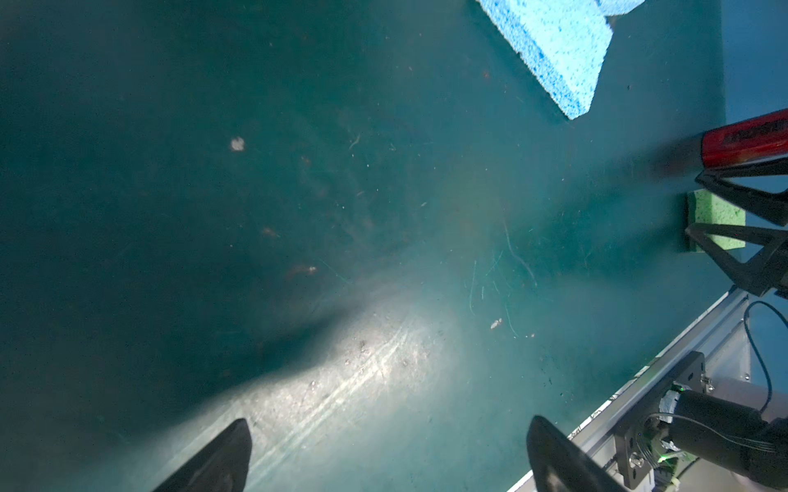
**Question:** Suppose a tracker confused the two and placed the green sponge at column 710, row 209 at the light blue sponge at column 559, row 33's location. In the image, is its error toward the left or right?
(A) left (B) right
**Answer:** (A) left

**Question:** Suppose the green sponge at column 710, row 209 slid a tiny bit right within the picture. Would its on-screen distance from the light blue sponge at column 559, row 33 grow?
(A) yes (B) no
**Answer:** (A) yes

